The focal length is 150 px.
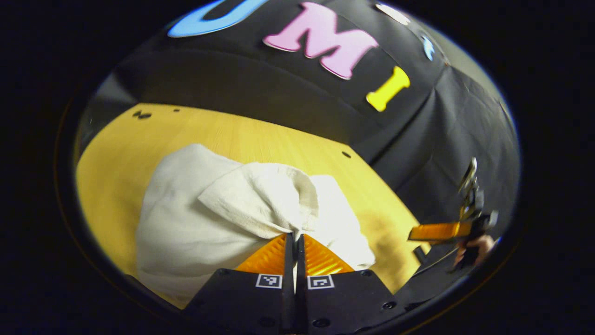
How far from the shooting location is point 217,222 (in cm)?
12.2

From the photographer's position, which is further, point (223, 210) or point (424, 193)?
point (424, 193)

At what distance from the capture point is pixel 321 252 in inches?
3.70

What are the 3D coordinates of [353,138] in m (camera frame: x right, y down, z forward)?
(0.307, -0.201, 0.762)

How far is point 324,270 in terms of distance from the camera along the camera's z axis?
0.071 m

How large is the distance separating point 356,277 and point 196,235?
142 mm

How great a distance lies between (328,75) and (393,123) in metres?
0.533

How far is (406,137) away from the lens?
71.9 cm

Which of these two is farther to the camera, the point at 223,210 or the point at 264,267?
the point at 223,210

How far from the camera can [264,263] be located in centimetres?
7.4

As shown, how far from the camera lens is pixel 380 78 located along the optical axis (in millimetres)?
448

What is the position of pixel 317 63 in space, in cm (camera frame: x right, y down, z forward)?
(6.9, -41.0, 37.8)

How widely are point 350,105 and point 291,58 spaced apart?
343 millimetres

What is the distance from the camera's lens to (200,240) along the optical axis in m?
0.107

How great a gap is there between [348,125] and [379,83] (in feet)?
0.964

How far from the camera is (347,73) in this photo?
420 millimetres

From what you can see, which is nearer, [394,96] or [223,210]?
[223,210]

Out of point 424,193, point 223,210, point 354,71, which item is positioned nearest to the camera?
point 223,210

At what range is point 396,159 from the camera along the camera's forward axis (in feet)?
2.465

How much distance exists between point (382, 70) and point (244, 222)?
734 millimetres

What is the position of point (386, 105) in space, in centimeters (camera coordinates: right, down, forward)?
(45.3, -37.3, 58.5)

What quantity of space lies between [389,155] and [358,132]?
0.261 m

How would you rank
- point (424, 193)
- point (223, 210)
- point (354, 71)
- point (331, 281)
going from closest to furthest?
point (331, 281) → point (223, 210) → point (354, 71) → point (424, 193)
